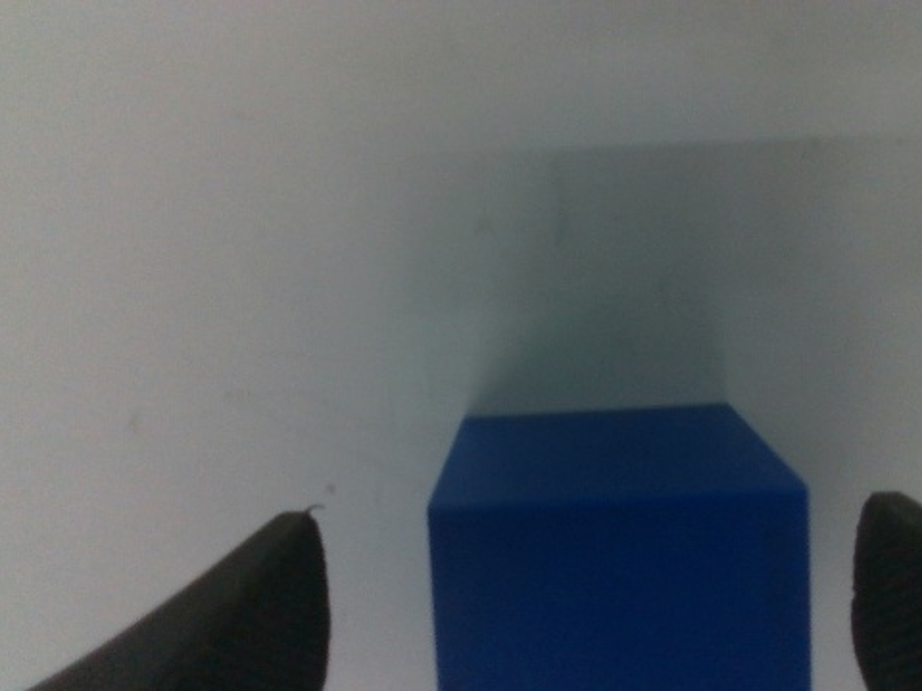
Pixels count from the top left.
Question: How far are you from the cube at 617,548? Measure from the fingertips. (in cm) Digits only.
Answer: 0.6

